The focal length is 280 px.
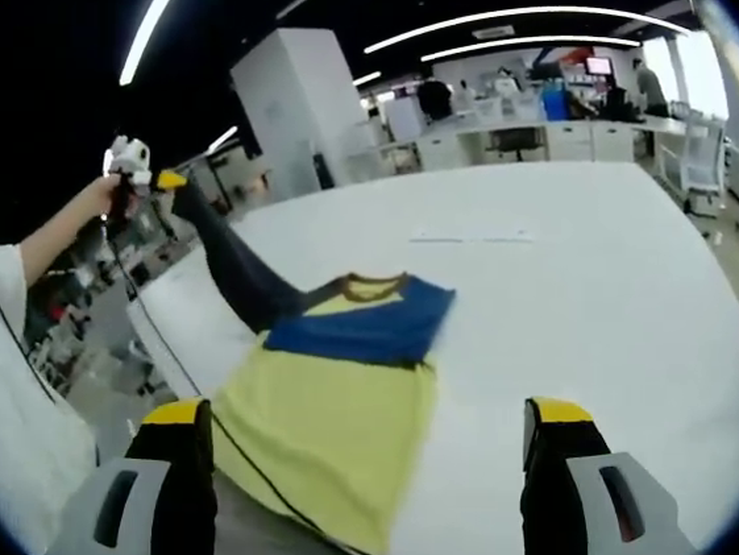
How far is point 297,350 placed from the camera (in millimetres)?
449

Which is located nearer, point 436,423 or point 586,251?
point 436,423

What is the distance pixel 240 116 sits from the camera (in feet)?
9.952

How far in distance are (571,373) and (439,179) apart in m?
0.893

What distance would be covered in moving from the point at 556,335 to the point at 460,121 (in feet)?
9.521

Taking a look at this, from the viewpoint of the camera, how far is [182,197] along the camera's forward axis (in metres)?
0.365

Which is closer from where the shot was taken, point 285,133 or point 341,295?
point 341,295

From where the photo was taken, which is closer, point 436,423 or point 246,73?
point 436,423

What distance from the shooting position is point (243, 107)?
9.578 feet

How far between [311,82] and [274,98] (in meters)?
0.490

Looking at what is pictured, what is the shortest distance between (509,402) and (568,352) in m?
0.103

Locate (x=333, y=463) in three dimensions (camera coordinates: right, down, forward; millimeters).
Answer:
(-39, 208, 262)

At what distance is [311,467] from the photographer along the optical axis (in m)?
0.264

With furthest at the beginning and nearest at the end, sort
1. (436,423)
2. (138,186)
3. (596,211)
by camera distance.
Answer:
(596,211), (138,186), (436,423)

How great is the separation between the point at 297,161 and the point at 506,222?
9.814 feet

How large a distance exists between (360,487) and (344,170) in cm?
309.3

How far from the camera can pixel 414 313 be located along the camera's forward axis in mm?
436

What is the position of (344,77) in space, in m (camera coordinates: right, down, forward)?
(-0.311, -2.554, 2.894)

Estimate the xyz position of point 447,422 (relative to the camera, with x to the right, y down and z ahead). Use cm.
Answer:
(8.6, 15.9, 26.9)

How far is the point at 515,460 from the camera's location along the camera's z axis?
0.201 metres

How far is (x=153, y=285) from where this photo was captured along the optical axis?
136.6cm

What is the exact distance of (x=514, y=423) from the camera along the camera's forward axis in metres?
0.235

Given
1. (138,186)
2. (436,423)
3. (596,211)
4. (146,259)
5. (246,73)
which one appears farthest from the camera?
(146,259)
